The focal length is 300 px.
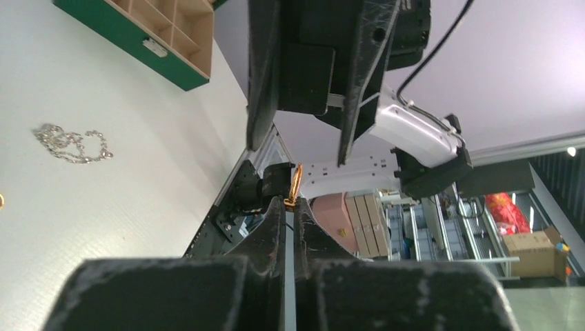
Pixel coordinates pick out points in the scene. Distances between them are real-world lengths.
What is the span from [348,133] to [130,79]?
434 millimetres

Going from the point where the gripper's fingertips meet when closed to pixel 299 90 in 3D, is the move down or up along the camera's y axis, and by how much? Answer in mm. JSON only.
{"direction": "up", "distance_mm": 74}

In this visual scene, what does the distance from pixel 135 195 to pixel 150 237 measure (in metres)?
0.066

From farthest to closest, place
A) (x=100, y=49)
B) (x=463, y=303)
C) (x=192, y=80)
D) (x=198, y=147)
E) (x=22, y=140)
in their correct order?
(x=198, y=147) → (x=192, y=80) → (x=100, y=49) → (x=22, y=140) → (x=463, y=303)

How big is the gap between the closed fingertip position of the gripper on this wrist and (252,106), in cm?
5.6

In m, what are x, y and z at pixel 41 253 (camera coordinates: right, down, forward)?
(-0.271, 0.093, 0.314)

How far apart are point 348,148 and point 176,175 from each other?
0.423 metres

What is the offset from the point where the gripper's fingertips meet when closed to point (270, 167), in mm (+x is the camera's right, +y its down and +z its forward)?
(-46, -17, 445)

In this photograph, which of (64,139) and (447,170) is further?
(447,170)

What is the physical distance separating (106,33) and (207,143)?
0.250 m

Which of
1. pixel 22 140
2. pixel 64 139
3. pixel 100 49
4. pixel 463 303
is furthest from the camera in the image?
pixel 100 49

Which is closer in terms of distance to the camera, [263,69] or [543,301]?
[263,69]

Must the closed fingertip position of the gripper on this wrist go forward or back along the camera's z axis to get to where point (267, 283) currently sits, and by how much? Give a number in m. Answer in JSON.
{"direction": "back", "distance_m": 0.105}

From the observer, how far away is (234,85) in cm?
74.1

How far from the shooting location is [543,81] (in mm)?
690

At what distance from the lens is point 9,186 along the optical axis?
0.989ft

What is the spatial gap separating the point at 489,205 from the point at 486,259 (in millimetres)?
796

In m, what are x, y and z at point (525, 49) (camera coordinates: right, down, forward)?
(0.515, -0.261, 0.653)

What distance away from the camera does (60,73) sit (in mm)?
367

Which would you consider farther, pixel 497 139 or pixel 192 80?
pixel 497 139

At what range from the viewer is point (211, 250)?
54.6cm

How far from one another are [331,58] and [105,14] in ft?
1.186

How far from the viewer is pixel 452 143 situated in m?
0.423

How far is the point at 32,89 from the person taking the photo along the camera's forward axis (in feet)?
1.104

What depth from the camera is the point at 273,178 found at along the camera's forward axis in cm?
57.9

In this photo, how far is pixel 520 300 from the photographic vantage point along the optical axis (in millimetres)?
3558

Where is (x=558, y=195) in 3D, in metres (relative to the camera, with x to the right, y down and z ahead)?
(3.446, 0.376, 3.825)
